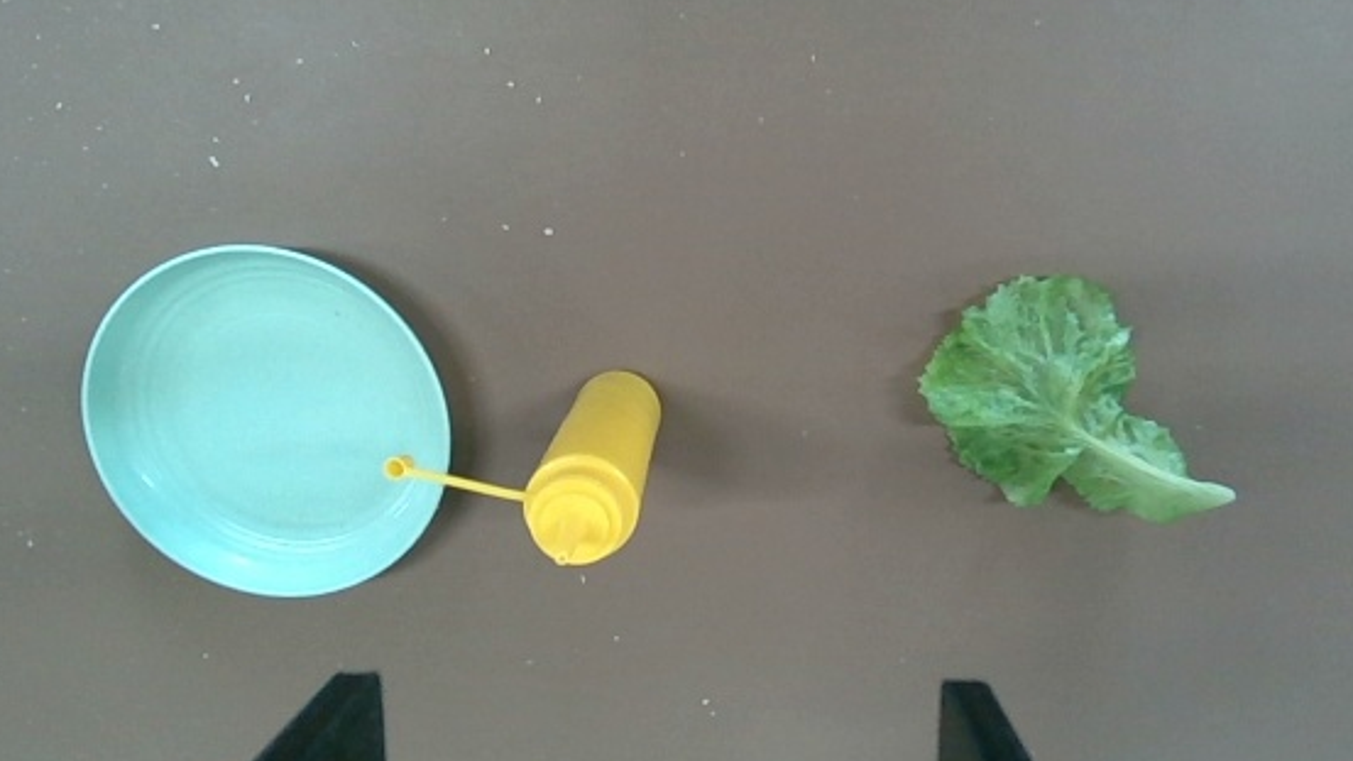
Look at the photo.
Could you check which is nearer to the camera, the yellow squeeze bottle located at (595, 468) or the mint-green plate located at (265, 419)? The yellow squeeze bottle is closer to the camera.
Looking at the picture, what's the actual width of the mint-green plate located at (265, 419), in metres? It's about 0.20m across.
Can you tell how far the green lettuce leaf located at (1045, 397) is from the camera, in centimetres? Looks like 50cm.
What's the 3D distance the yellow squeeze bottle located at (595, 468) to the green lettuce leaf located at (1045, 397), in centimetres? 25cm
